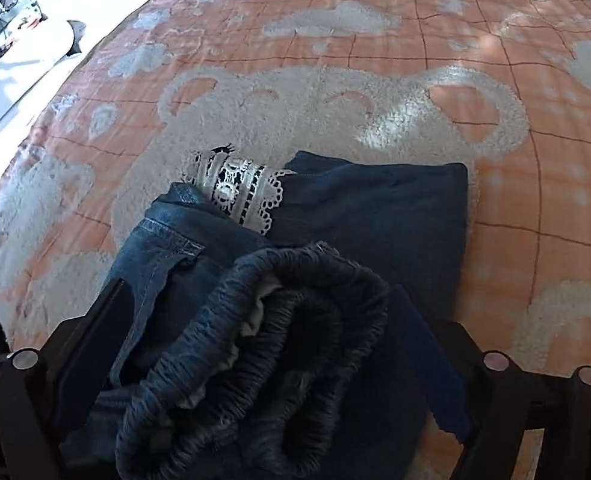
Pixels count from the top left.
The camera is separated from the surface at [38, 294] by 280 millimetres.
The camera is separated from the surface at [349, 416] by 147 millimetres.
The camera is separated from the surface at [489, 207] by 193 millimetres.
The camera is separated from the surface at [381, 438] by 139 millimetres.
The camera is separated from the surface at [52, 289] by 276 millimetres.
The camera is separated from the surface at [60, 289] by 270 millimetres.
